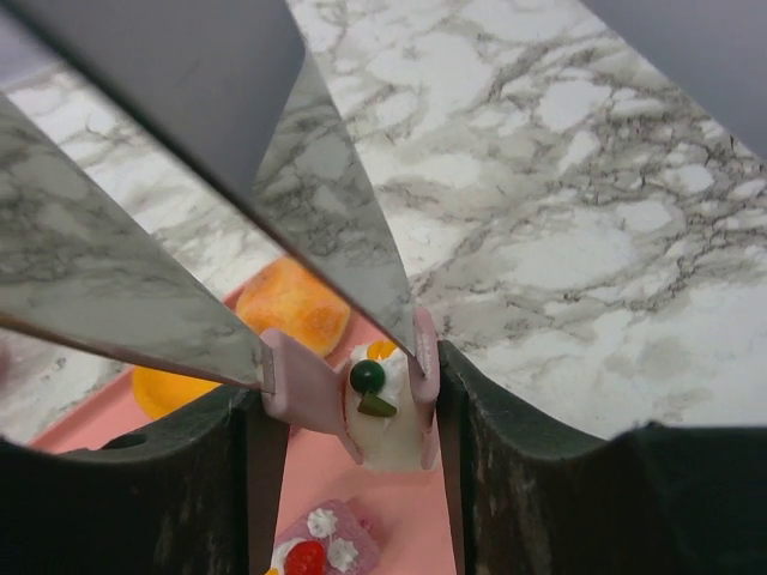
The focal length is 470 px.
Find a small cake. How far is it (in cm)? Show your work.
Location: (283, 298)
Edge pixels: (252, 278), (337, 345)
Size in the image = sqrt((337 - 252)^2 + (345 - 278)^2) = 108 px
Real size: about 6.3 cm
Distance from the camera = focal length * real size / size in the image = 470 * 6.3 / 108 = 27.4 cm
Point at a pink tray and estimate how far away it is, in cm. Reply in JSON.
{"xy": [405, 508], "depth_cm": 23.4}
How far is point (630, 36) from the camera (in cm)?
38.0
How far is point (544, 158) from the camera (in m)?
0.32
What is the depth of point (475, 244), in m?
0.30
